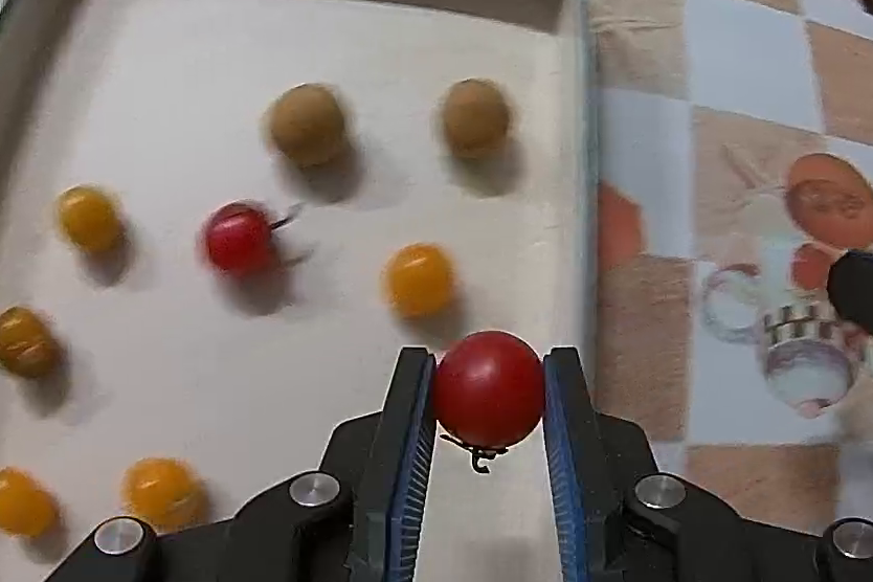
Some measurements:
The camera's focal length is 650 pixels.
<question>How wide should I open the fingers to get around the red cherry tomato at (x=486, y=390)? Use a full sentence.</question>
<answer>The width across the red cherry tomato at (x=486, y=390) works out to 2.2 cm.</answer>
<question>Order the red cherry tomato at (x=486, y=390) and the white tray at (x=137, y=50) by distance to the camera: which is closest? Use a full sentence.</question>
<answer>Of the red cherry tomato at (x=486, y=390) and the white tray at (x=137, y=50), the camera is closer to the red cherry tomato.</answer>
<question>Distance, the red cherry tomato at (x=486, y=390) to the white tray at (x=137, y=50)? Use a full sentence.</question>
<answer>From the red cherry tomato at (x=486, y=390) to the white tray at (x=137, y=50) it is 18.8 cm.</answer>
